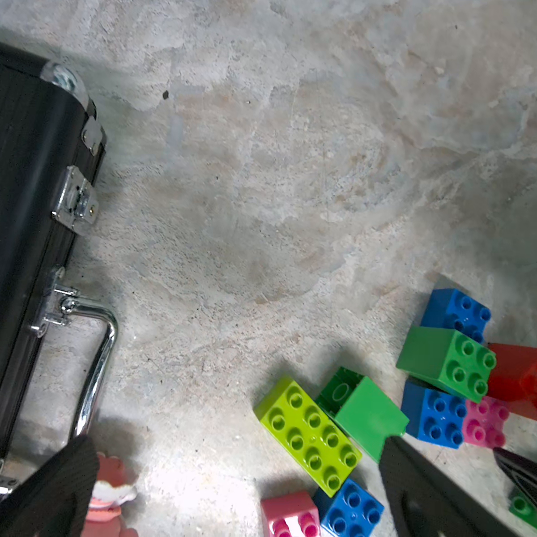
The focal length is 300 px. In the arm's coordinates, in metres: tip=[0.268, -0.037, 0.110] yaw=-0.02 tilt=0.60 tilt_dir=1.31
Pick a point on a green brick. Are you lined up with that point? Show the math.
Green brick: at (289, 415)
Spot straight below the gripper: (213, 375)
Gap right in the image ≈ 0.045 m
Gap up in the image ≈ -0.020 m
Image right, in the arm's axes = (cos(yaw), sin(yaw)) = (cos(-0.02), sin(-0.02)) = (1.000, -0.020)
Image up, in the arm's axes = (-sin(yaw), cos(yaw)) = (0.020, 1.000)
Move = gap right * image right + gap up * image up = 0.045 * (1.000, -0.020) + (-0.020) * (0.020, 1.000) = (0.045, -0.021) m
Target = tip + move = (0.268, -0.037) + (0.045, -0.021) = (0.313, -0.058) m
Distance to move = sqrt(0.045^2 + (-0.021)^2) = 0.050 m
Lined up (within 0.02 m)? 0.050 >= 0.02, so no
